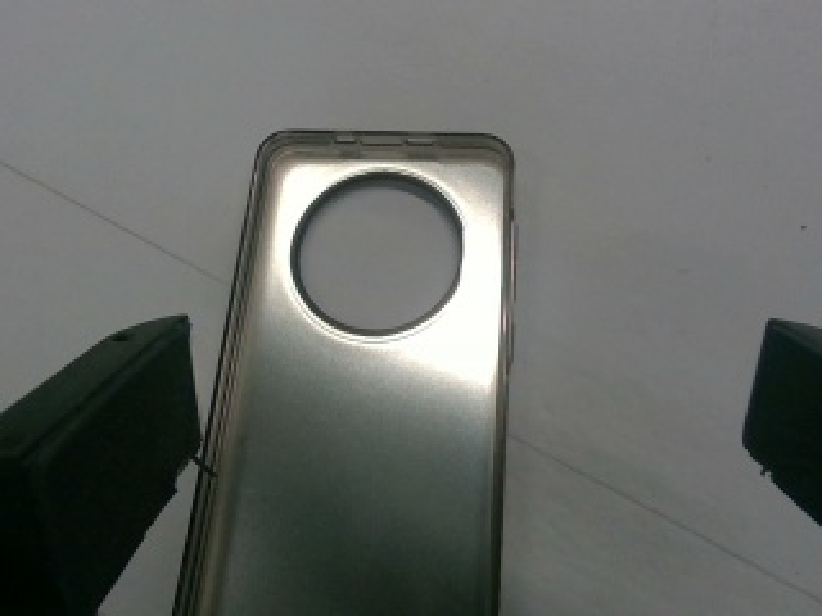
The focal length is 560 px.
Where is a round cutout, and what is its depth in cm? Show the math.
Location: (378, 255)
Edge pixels: (296, 254), (461, 254)
Size in the image = 461 - 296 = 165 px
Actual size ~ 5.2 cm
Depth = focal length * actual size / size in the image = 560 * 5.2 / 165 = 17.6 cm
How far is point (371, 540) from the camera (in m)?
0.15
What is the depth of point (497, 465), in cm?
15.2
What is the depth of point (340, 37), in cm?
20.2
